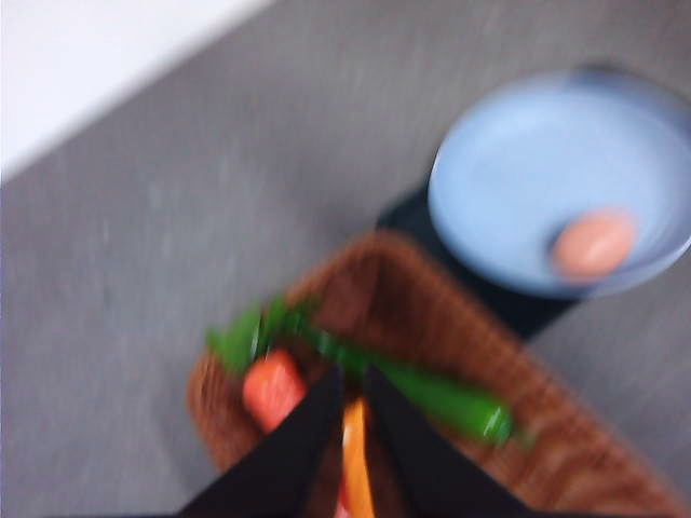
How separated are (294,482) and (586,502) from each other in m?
0.295

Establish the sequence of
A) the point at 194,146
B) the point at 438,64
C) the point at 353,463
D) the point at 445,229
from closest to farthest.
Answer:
the point at 353,463 < the point at 445,229 < the point at 438,64 < the point at 194,146

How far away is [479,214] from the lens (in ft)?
1.355

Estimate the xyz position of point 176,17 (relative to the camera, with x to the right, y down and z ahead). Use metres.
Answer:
(-0.227, -0.299, 0.613)

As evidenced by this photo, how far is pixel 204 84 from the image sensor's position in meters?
0.597

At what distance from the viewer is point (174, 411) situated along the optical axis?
417 mm

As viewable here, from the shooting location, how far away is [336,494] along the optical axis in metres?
0.104

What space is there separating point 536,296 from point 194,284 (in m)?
0.306

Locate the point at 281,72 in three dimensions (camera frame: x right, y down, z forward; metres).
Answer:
(-0.090, -0.214, 0.566)

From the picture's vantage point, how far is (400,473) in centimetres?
7.7

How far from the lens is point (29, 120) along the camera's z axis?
0.607 meters

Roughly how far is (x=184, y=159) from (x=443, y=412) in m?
0.398

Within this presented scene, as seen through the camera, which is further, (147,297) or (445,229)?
(147,297)

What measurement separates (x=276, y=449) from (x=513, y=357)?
0.244 m

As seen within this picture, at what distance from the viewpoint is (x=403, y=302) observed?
1.223 feet

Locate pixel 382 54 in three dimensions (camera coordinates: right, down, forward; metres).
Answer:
(0.025, -0.223, 0.537)

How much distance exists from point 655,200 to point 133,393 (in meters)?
0.461

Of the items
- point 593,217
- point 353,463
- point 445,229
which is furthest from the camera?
point 445,229

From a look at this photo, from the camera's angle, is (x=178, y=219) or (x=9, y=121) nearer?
(x=178, y=219)

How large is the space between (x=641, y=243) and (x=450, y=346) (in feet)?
0.531

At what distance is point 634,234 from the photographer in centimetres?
34.8

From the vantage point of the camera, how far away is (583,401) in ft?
1.110

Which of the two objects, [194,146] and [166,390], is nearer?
[166,390]
